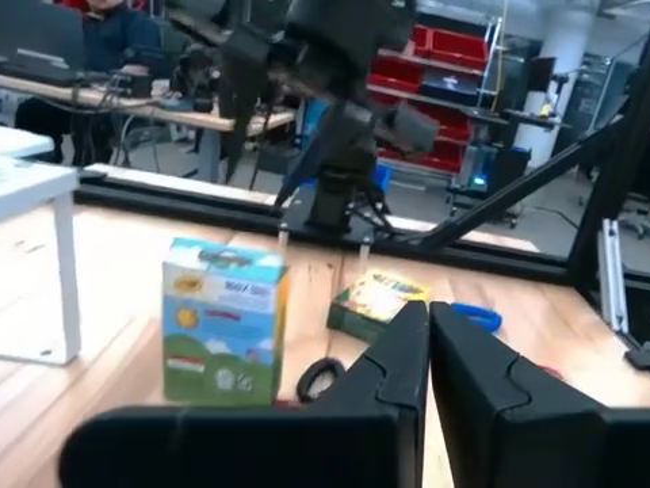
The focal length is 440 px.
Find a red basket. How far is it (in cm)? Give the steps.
Position in the image: (459, 49)
Endpoints: (431, 44), (487, 55)
Apparent span = √((487 − 431)² + (55 − 44)²) = 57 px
Real span ≈ 45.4 cm
Distance from the camera = focal length × real span ÷ apparent span = 440 × 45.4 ÷ 57 = 350.5 cm
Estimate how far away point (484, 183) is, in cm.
367.2
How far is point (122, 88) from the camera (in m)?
1.77
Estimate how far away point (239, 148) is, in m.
0.27
